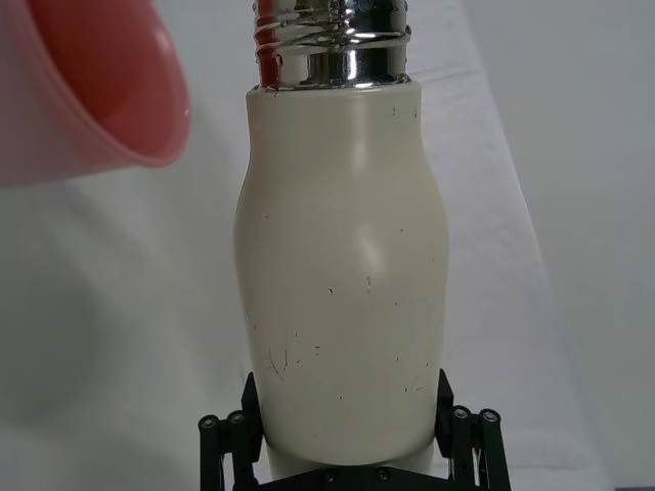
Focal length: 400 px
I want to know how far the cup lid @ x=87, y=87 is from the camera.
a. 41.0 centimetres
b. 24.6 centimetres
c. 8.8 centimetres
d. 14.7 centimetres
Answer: d. 14.7 centimetres
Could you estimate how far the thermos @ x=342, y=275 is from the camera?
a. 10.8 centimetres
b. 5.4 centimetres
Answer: a. 10.8 centimetres
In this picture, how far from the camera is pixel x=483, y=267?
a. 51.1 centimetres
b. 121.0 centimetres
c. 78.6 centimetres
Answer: a. 51.1 centimetres
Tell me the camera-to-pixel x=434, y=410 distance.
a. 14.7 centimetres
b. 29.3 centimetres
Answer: a. 14.7 centimetres
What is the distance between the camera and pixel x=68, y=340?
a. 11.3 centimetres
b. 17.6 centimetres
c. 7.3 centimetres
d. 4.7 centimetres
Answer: b. 17.6 centimetres
